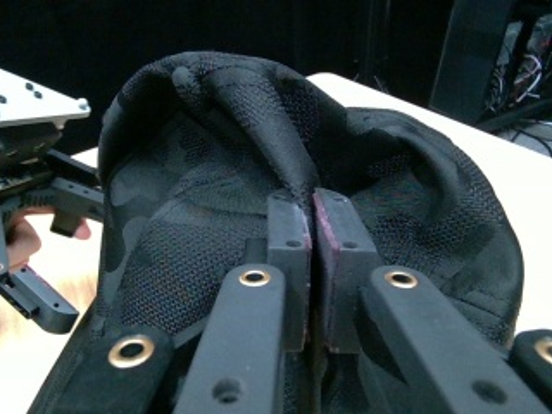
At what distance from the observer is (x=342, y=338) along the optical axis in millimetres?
82

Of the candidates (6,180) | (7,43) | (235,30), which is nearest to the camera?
(6,180)

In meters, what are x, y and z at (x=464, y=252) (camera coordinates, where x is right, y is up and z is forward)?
(0.054, -0.013, 0.107)

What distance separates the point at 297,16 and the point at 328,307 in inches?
70.53

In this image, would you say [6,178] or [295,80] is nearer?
[295,80]

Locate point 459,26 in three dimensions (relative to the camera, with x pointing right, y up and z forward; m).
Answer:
(0.759, 0.746, 1.535)

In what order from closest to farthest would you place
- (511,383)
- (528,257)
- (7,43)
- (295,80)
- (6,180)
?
(511,383)
(295,80)
(6,180)
(528,257)
(7,43)

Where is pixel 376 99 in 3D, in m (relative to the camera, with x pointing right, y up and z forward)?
(0.170, 0.182, 0.627)

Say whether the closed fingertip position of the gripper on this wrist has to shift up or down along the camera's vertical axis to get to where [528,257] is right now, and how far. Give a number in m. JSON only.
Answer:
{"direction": "down", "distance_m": 0.040}

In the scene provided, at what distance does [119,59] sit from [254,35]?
0.584 meters

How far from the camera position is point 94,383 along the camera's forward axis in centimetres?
4.9

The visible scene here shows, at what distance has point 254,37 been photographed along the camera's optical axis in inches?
60.68

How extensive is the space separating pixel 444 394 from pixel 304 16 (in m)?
1.845

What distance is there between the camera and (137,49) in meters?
1.229

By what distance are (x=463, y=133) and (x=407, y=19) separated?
4.999ft

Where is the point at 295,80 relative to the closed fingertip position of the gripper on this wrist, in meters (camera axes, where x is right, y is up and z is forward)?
(-0.002, 0.043, 0.004)

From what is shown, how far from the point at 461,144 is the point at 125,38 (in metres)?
1.118

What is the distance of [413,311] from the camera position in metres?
0.061

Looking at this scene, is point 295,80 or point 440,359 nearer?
point 440,359

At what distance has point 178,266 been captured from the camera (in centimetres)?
9.3

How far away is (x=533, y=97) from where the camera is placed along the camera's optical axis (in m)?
1.957

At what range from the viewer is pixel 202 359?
0.168 feet

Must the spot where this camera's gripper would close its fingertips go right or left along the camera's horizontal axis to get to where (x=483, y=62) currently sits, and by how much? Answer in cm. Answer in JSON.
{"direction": "right", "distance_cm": 85.4}

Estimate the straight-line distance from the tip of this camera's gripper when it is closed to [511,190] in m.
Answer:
0.370

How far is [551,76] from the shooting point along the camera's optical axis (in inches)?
78.40

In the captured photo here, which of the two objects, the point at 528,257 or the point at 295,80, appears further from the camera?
the point at 528,257

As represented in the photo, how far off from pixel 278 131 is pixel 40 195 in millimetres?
242
